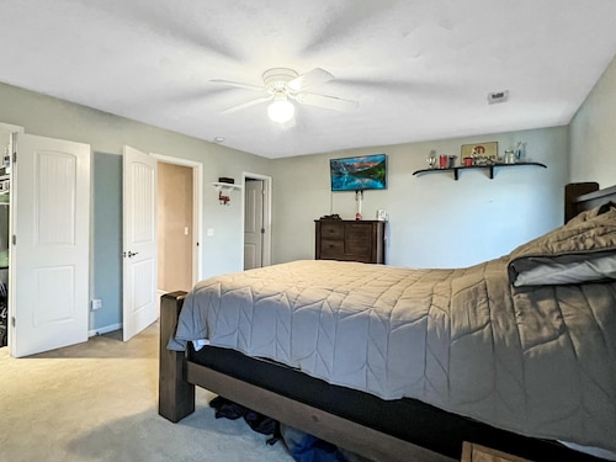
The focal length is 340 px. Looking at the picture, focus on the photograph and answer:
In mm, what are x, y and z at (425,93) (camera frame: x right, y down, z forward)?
(1009, -1189, 3110)

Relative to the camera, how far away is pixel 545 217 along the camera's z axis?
4248 mm

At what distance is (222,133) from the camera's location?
14.3 feet

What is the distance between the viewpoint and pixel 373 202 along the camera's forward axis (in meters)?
5.22

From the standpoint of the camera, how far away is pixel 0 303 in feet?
10.6

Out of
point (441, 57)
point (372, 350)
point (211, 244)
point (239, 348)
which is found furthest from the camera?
point (211, 244)

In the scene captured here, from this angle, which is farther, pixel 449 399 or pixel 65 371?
pixel 65 371

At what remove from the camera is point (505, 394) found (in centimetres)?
108

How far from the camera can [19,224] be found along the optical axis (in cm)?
274

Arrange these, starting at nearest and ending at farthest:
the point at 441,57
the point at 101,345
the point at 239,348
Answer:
the point at 239,348
the point at 441,57
the point at 101,345

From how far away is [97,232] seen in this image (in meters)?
3.42

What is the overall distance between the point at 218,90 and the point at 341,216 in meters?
2.99

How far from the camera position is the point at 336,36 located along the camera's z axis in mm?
2171

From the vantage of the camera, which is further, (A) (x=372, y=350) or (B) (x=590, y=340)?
(A) (x=372, y=350)

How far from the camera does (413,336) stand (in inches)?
49.6

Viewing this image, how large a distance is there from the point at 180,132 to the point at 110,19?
2444 millimetres

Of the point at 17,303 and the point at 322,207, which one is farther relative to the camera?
the point at 322,207

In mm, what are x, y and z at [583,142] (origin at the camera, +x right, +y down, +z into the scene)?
(2579, -818, 3448)

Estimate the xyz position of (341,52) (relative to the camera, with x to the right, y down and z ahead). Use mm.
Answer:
(215, -1191, 2371)

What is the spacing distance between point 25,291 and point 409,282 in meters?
3.18

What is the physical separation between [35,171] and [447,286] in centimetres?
340

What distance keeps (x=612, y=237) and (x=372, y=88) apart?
2244 millimetres

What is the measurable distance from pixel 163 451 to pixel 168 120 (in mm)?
3345
